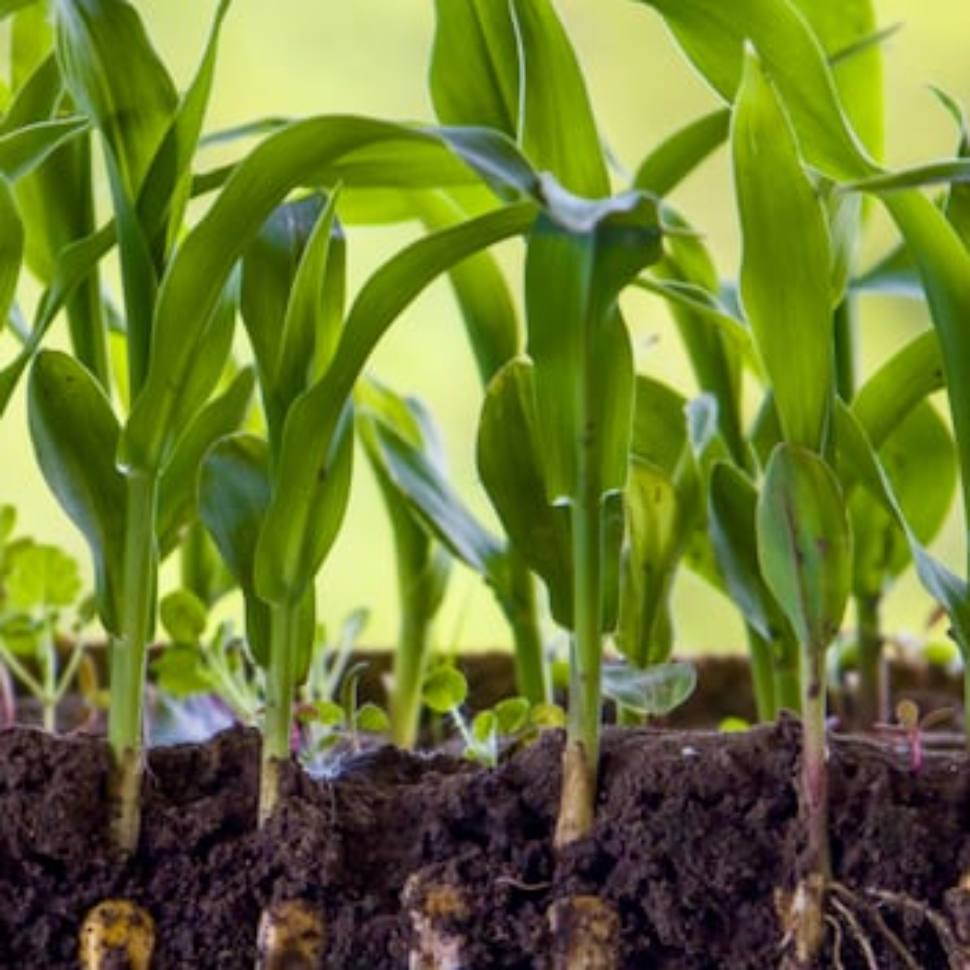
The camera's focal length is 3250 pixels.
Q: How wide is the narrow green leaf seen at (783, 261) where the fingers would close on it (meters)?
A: 0.009 m
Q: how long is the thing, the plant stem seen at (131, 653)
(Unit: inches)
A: 1.5 in
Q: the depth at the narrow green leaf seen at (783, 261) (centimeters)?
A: 30.9 cm
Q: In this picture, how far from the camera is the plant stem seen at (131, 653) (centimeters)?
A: 31.9 cm
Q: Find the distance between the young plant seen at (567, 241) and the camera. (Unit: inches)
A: 12.2 in
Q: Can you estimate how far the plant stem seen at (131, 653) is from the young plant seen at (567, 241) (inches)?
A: 2.3 in
